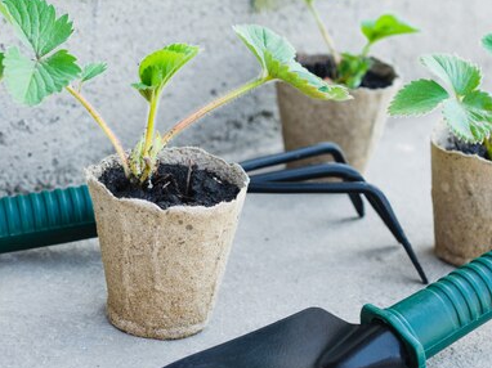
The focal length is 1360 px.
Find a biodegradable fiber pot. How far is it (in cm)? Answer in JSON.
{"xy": [164, 251], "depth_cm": 64.0}
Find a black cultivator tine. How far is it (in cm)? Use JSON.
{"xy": [348, 188], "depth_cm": 72.3}
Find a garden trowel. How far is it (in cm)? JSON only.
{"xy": [329, 358], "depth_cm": 63.9}
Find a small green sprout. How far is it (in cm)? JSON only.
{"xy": [150, 84], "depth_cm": 64.2}
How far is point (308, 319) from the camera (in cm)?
66.5
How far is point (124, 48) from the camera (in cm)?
78.8
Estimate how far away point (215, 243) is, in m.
0.647
